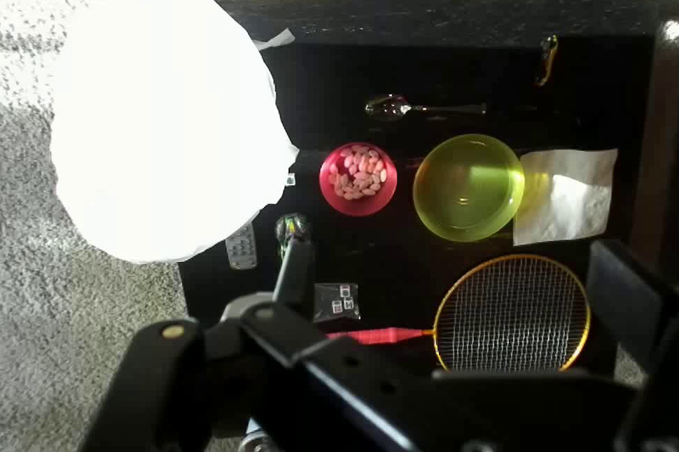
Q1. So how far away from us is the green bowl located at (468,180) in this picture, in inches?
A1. 33.6

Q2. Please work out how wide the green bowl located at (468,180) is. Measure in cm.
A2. 18.6

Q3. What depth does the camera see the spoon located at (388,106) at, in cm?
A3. 81.1

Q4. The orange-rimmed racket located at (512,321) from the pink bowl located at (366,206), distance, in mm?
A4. 363

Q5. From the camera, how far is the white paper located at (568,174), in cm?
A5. 85.8

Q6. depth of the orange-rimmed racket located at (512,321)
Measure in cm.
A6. 95.2

